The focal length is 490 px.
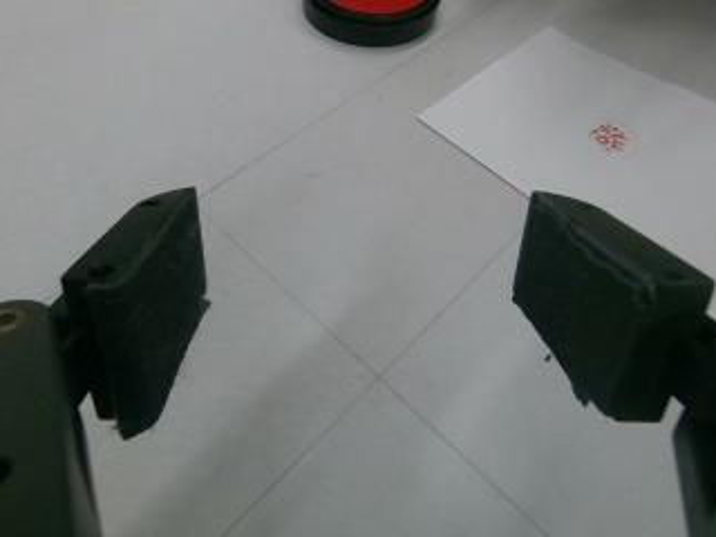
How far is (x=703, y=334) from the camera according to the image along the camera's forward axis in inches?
3.12

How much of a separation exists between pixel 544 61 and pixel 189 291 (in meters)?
0.214

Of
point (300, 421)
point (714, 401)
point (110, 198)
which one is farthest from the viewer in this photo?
point (110, 198)

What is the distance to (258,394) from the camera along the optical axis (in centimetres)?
14.2

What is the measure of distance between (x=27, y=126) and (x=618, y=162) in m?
0.242

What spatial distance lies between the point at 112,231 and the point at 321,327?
81 millimetres

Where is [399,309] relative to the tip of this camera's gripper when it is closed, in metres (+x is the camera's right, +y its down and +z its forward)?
(0.015, 0.018, 0.053)

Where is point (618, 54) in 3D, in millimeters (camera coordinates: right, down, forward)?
(128, -105, 245)

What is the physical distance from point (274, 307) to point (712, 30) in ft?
0.897

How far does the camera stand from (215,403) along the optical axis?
13.9 centimetres

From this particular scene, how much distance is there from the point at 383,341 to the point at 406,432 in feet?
0.094

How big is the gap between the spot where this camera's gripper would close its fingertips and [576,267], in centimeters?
4.5

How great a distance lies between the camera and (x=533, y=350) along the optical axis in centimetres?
15.8

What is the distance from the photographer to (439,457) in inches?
5.42

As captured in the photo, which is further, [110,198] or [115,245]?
[110,198]

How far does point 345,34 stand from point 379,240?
0.115 meters

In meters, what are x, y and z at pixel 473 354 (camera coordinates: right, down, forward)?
(0.036, 0.027, 0.155)

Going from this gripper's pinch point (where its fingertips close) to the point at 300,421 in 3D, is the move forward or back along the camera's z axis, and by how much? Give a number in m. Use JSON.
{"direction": "forward", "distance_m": 0.031}

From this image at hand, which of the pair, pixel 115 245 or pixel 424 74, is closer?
pixel 115 245

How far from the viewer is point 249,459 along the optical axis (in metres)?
0.132

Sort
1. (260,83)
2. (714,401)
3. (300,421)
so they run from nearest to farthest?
(714,401), (300,421), (260,83)

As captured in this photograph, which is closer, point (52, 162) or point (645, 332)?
point (645, 332)

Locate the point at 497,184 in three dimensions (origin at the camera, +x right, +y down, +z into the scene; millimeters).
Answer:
(55, -33, 194)

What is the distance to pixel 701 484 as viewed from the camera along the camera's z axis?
67 millimetres

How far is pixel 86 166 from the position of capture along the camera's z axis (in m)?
0.180

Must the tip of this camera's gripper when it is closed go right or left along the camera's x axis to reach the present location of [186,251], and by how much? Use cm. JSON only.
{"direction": "left", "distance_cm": 3.3}

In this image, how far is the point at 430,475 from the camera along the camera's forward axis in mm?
135
